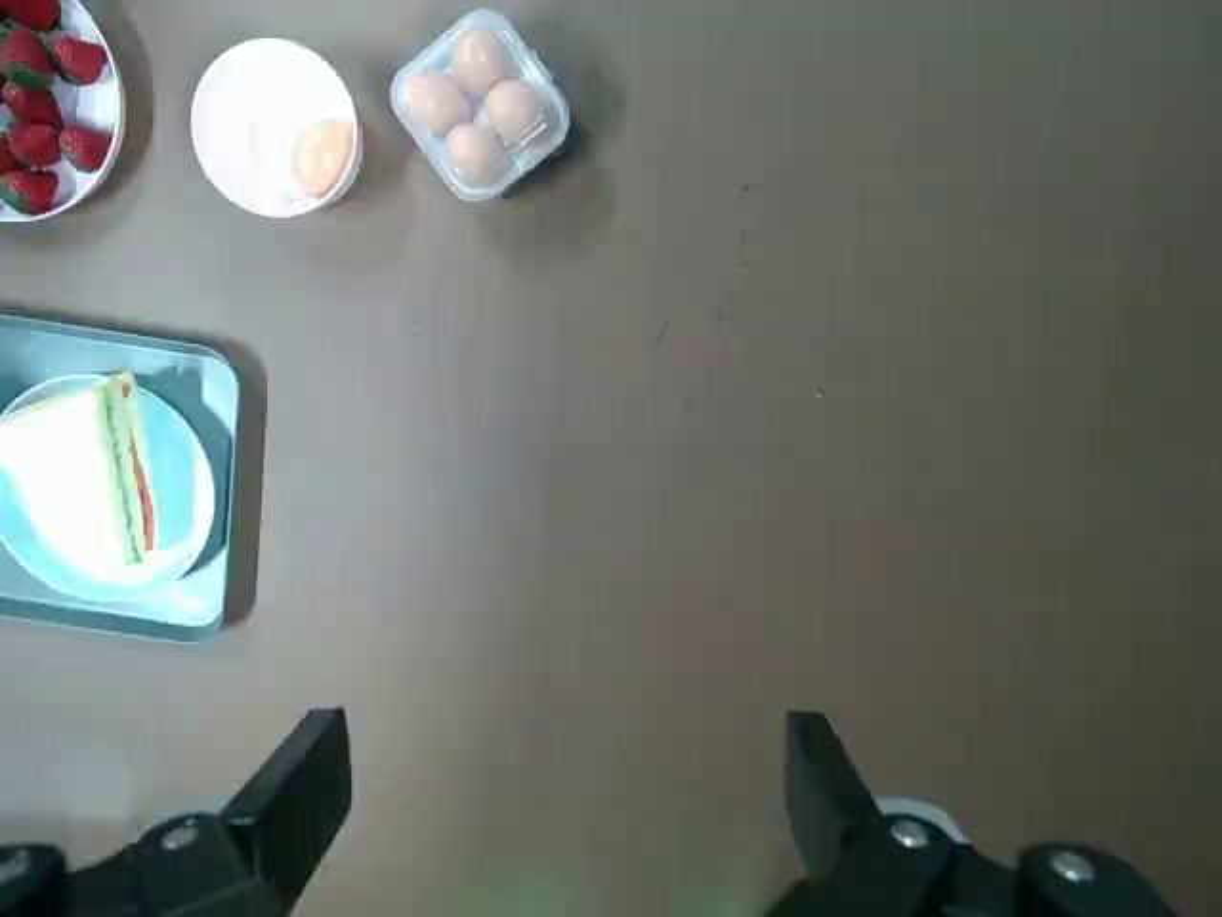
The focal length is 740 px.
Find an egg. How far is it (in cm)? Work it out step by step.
Position in the image: (434, 100)
Endpoints: (415, 120), (456, 85)
Span in the image = sqrt((456 - 415)^2 + (120 - 85)^2) = 54 px
True span ≈ 3.6 cm
Distance from the camera = focal length * true span / span in the image = 740 * 3.6 / 54 = 49.3 cm
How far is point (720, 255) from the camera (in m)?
0.569
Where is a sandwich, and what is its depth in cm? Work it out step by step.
Position in the image: (73, 453)
Endpoints: (58, 397), (116, 566)
Span in the image = sqrt((116 - 58)^2 + (566 - 397)^2) = 179 px
True span ≈ 14.2 cm
Distance from the camera = focal length * true span / span in the image = 740 * 14.2 / 179 = 58.7 cm
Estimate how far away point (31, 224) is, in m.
0.574
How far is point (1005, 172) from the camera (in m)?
0.554
